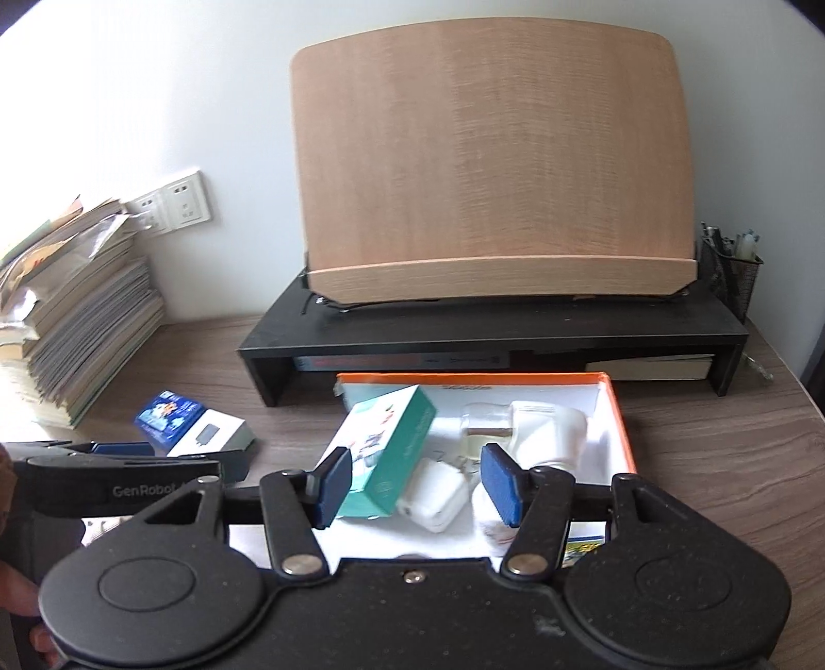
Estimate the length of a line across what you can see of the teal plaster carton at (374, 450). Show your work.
True size ~ 10.4 cm
Endpoints: (343, 516), (405, 388)
Size in pixels = sqrt((405 - 343)**2 + (516 - 388)**2) = 142 px
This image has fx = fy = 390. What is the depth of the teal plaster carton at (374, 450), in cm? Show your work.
Depth = focal length * true size / size in pixels = 390 * 10.4 / 142 = 28.6 cm
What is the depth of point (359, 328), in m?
0.341
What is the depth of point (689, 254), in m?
0.292
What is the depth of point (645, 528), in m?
0.059
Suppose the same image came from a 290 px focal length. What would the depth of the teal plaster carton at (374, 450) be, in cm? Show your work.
Depth = focal length * true size / size in pixels = 290 * 10.4 / 142 = 21.2 cm
